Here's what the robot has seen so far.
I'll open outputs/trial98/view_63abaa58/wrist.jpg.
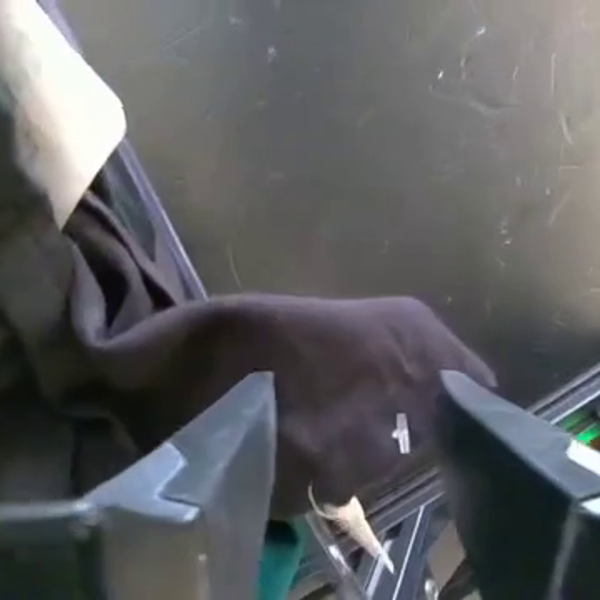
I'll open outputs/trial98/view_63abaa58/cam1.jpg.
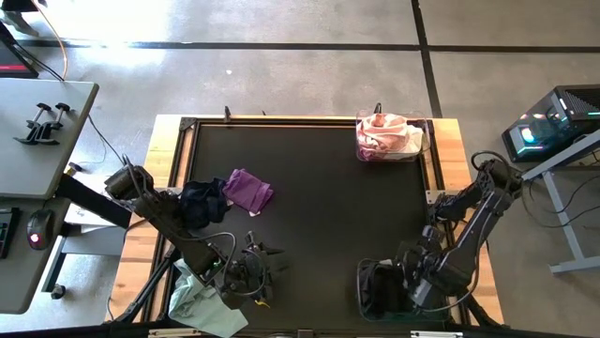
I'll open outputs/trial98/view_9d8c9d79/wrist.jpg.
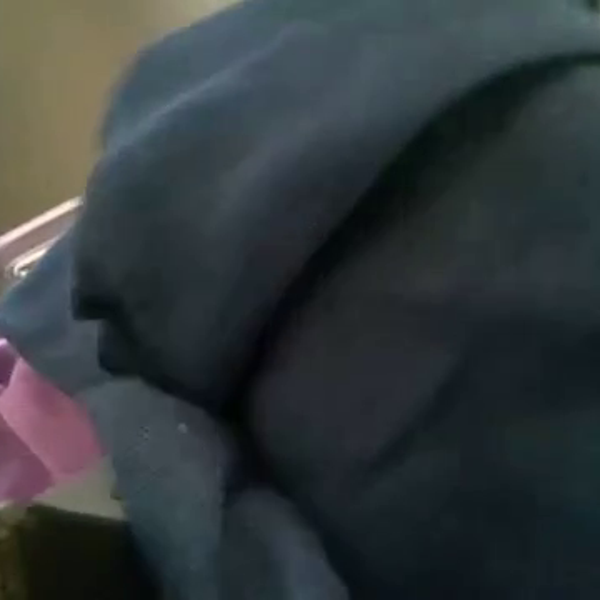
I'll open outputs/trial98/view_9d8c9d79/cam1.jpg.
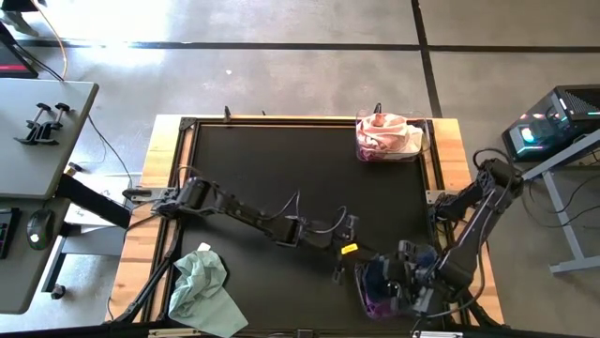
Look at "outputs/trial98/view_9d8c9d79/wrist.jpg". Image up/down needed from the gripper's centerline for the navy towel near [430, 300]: Up
